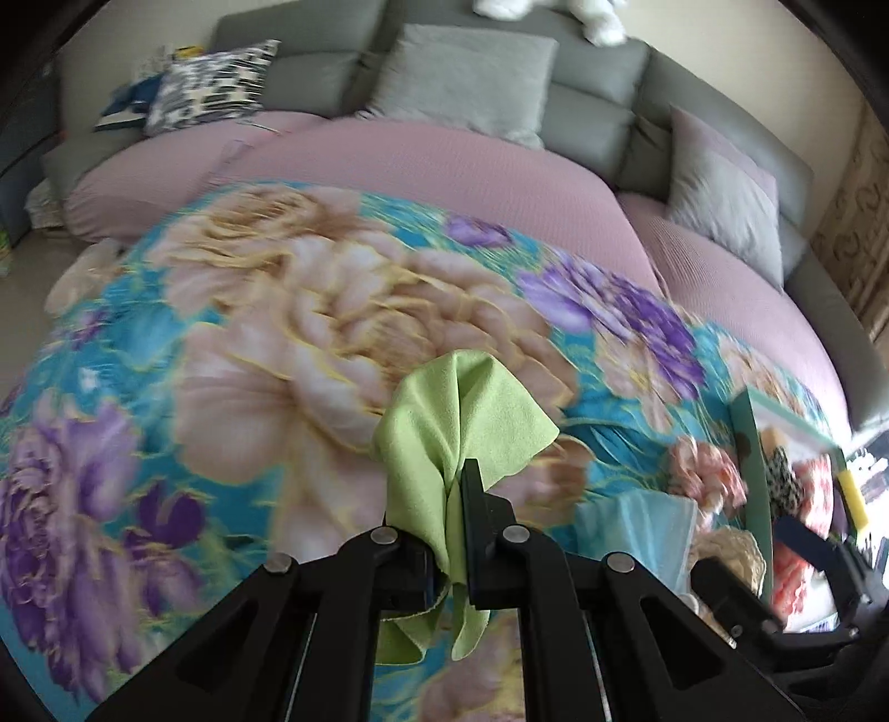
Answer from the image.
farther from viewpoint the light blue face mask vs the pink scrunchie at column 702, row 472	The pink scrunchie
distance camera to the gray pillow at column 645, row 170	0.655 metres
